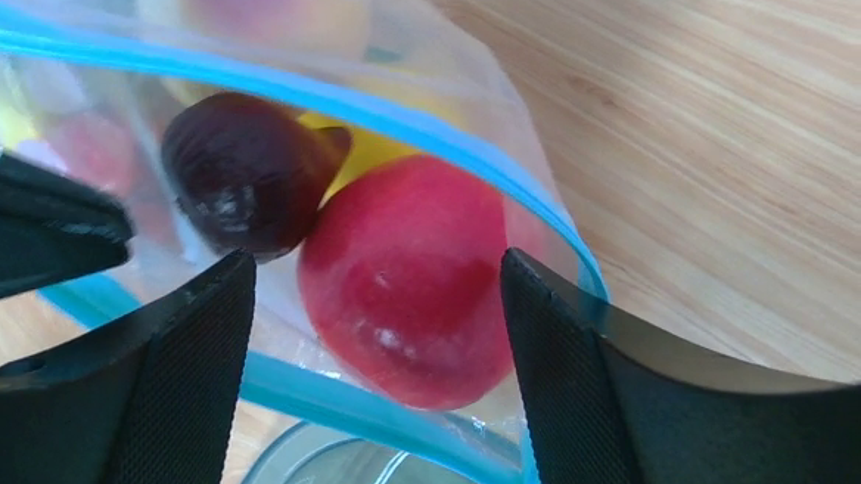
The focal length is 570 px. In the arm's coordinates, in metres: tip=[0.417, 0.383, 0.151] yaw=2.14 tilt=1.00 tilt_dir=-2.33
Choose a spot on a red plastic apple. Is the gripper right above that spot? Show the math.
Red plastic apple: at (404, 248)
Going straight down, the gripper lands at: (380, 265)
Gap right in the picture ≈ 0.006 m
Gap up in the picture ≈ 0.003 m
Picture right, in the arm's axes = (cos(yaw), sin(yaw)) = (cos(2.14), sin(2.14)) = (-0.539, 0.842)
Picture up, in the arm's axes = (-sin(yaw), cos(yaw)) = (-0.842, -0.539)
Move = gap right × picture right + gap up × picture up = 0.006 × (-0.539, 0.842) + 0.003 × (-0.842, -0.539) = (-0.006, 0.003) m
Goal = tip + move = (0.417, 0.383) + (-0.006, 0.003) = (0.411, 0.386) m
Length of the move = √((-0.006)² + 0.003²) = 0.007 m
Lined up (within 0.02 m)? 0.007 < 0.02, so yes
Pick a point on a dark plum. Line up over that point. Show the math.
Dark plum: at (249, 174)
Going straight down, the gripper lands at: (380, 265)
Gap right in the picture ≈ -0.028 m
Gap up in the picture ≈ 0.023 m
Picture right, in the arm's axes = (cos(yaw), sin(yaw)) = (cos(2.14), sin(2.14)) = (-0.539, 0.842)
Picture up, in the arm's axes = (-sin(yaw), cos(yaw)) = (-0.842, -0.539)
Move = gap right × picture right + gap up × picture up = -0.028 × (-0.539, 0.842) + 0.023 × (-0.842, -0.539) = (-0.004, -0.036) m
Goal = tip + move = (0.417, 0.383) + (-0.004, -0.036) = (0.413, 0.347) m
Length of the move = √((-0.004)² + (-0.036)²) = 0.036 m
Lined up before moving (within 0.02 m)? 0.036 ≥ 0.02, so no
